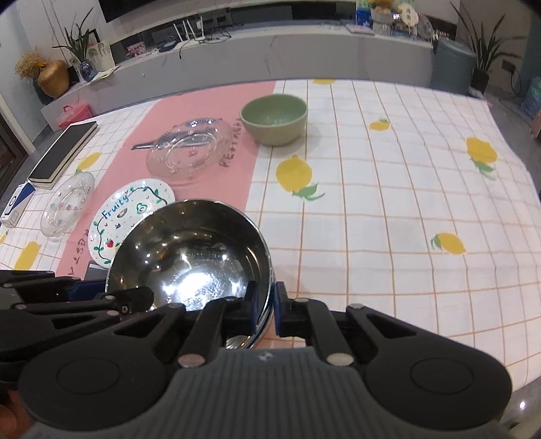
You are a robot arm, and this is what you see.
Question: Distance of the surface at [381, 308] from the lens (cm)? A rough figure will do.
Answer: 22 centimetres

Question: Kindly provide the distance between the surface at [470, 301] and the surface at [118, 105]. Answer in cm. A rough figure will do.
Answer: 214 centimetres

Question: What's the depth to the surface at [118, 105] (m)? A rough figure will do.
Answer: 1.52 metres

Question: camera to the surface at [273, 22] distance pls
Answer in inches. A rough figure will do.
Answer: 48 inches

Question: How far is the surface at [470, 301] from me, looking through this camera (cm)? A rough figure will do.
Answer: 20 centimetres

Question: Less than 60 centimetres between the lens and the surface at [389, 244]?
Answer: yes

